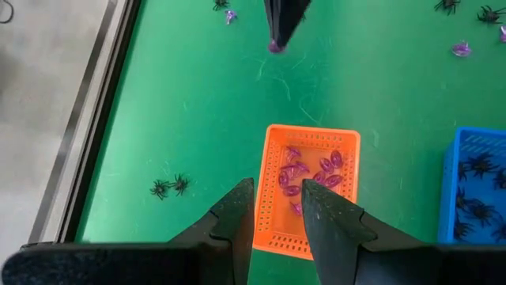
### Which side of the photo is the small purple trinket near (461, 50) not on, left or right? Return JSON.
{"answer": "left"}

### If one person said the small purple trinket near (461, 50) is left of the small black spider near (162, 185) and another said the small black spider near (162, 185) is left of the small purple trinket near (461, 50), which claim would be wrong, the second claim or the first claim? Return JSON.
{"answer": "the first claim"}

### After a pan to centre the small black spider near (162, 185) that goes twice as far as needed, on which side of centre does the small black spider near (162, 185) end up, right or left? Return JSON.
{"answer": "right"}

### Compared with panning left, does panning the camera right carry more or less chance of the blue tray near (473, 192) blocking the middle of the view? Return JSON.
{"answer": "more"}

